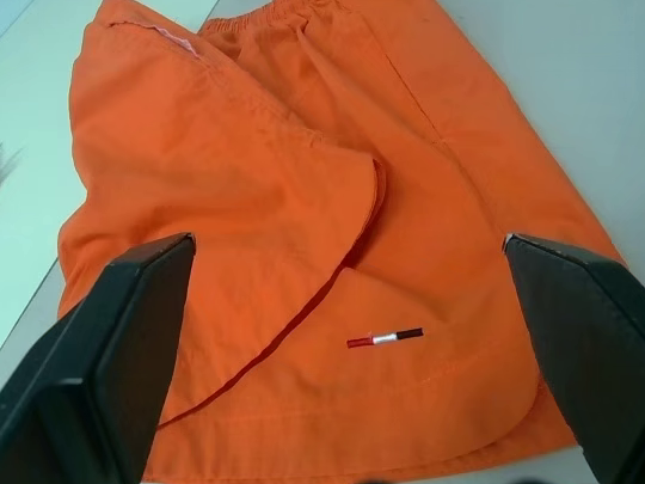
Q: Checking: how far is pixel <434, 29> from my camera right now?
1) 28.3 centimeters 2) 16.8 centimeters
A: 1)
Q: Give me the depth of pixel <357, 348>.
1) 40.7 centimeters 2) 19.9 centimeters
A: 2)
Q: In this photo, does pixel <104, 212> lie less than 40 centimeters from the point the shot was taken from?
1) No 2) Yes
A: 2)
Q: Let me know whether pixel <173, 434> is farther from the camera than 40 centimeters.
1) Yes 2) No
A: 2)
